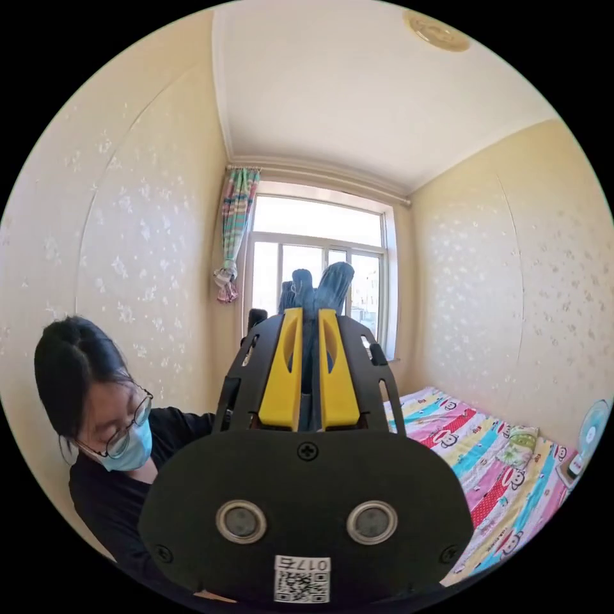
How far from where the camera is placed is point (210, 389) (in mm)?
1251

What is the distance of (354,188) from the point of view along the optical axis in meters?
1.479

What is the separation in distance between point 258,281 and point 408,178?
1903 mm

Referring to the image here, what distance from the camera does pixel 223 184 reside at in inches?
47.90

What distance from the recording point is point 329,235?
170.2 cm

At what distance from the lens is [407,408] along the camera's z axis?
111.9 cm

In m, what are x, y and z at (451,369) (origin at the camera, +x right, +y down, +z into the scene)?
(1.291, 0.474, 1.211)

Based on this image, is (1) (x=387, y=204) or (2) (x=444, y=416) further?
(1) (x=387, y=204)

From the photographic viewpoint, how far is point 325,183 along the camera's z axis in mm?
1424

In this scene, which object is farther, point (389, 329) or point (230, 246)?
point (389, 329)

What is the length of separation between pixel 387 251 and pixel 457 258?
2.495 feet

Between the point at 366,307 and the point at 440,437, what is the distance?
137.1cm

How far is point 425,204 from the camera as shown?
1.421 meters

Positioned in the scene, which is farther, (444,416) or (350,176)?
(350,176)

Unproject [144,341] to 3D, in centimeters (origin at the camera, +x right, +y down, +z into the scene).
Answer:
(-60.0, 10.2, 51.7)

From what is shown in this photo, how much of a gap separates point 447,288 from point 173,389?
2111mm

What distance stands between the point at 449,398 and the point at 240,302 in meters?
1.925

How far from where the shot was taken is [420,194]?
1.446m

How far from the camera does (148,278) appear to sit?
52.8 centimetres

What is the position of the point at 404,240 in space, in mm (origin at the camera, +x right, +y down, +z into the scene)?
(1082, -788, 1649)

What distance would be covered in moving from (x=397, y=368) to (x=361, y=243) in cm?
134.8
